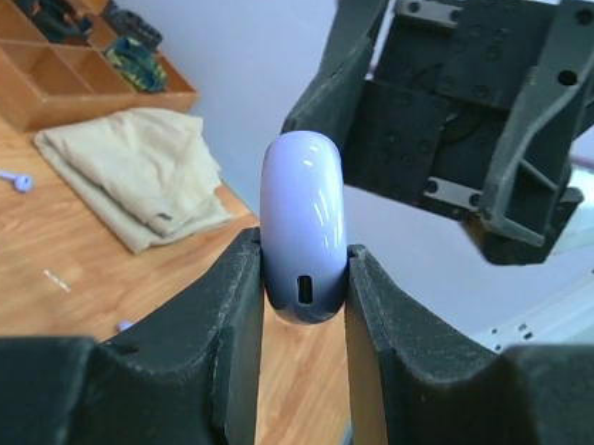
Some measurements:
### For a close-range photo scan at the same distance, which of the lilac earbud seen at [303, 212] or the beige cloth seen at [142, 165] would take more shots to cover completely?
the beige cloth

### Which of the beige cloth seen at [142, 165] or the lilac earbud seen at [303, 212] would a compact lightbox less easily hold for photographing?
the beige cloth

